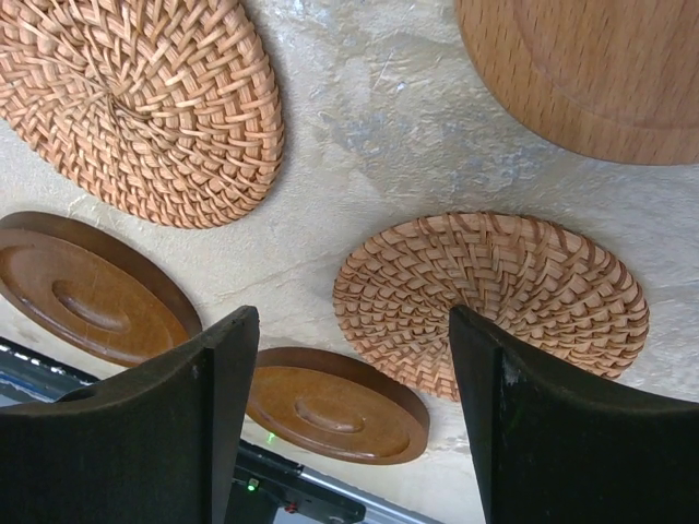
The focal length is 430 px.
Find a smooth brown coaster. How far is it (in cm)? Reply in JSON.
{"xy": [323, 401], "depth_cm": 22.6}
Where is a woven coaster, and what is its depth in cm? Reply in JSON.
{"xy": [535, 277], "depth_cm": 13.1}
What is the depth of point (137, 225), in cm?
17.0
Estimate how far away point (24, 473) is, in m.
0.05
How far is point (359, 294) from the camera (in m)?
0.16
